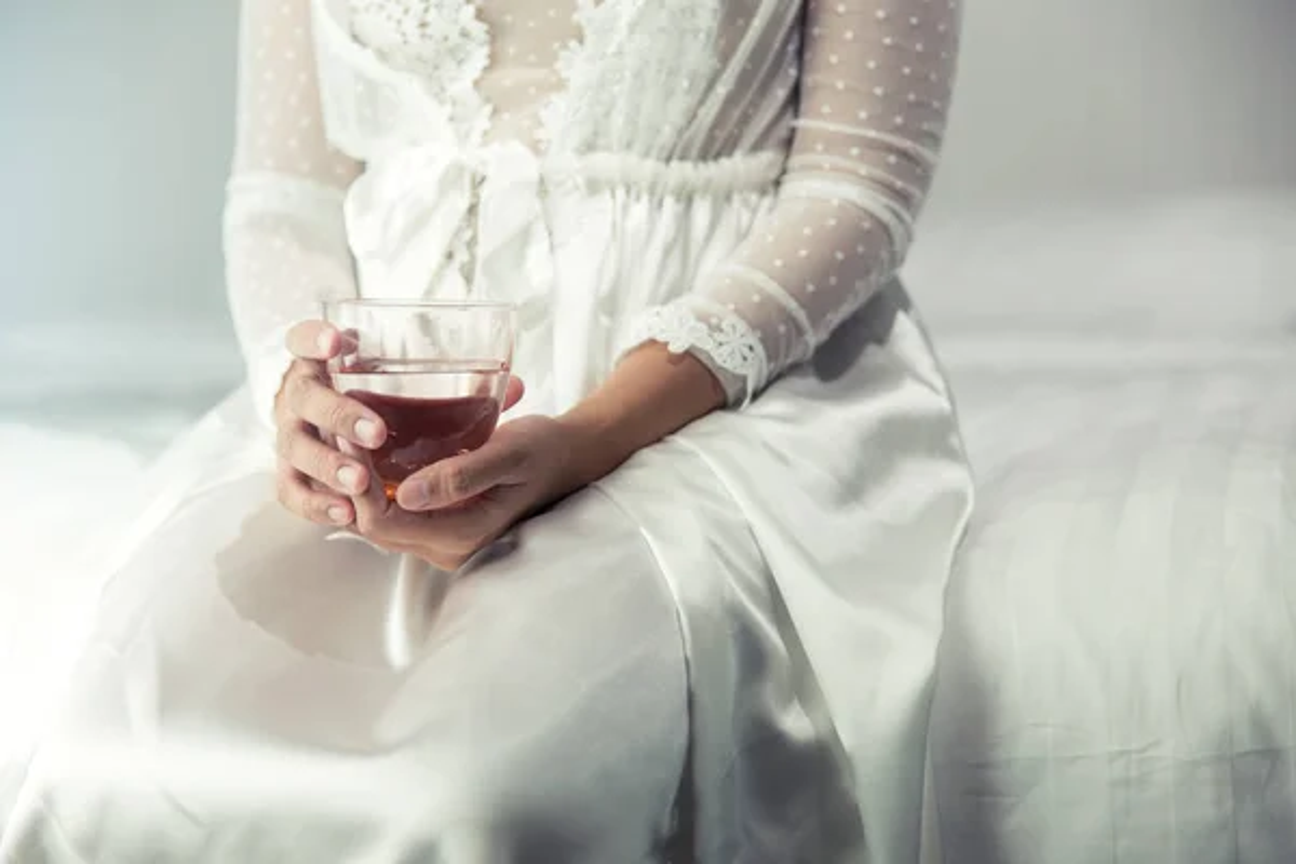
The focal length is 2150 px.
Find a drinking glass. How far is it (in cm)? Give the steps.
Pixel: (424, 374)
Edges: (389, 301), (461, 452)
Size in the image = sqrt((461 - 389)^2 + (452 - 301)^2) = 167 px
Physical size ≈ 7.5 cm
Distance from the camera = focal length * physical size / size in the image = 2150 * 7.5 / 167 = 96.6 cm
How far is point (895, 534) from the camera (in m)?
1.04
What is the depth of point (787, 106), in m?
1.20
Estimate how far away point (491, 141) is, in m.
1.19
